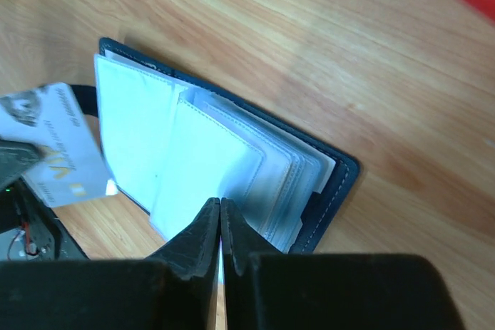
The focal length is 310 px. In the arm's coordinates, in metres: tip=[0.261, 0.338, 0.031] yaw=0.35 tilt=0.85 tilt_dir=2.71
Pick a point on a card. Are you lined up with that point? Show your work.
Card: pixel (35, 115)
Where the gripper would land if lowered vertically: (233, 194)
Error right in the image ~ -0.113 m
Error up in the image ~ 0.038 m
Image right, in the arm's axes = (cos(yaw), sin(yaw)) = (cos(0.35), sin(0.35)) = (0.939, 0.343)
Image up, in the arm's axes = (-sin(yaw), cos(yaw)) = (-0.343, 0.939)
Move = error right * image right + error up * image up = -0.113 * (0.939, 0.343) + 0.038 * (-0.343, 0.939) = (-0.119, -0.003) m
Target = tip + move = (0.261, 0.338) + (-0.119, -0.003) = (0.142, 0.335) m
Length of the move = sqrt((-0.119)**2 + (-0.003)**2) = 0.119 m
Lined up (within 0.02 m)? 0.119 >= 0.02, so no
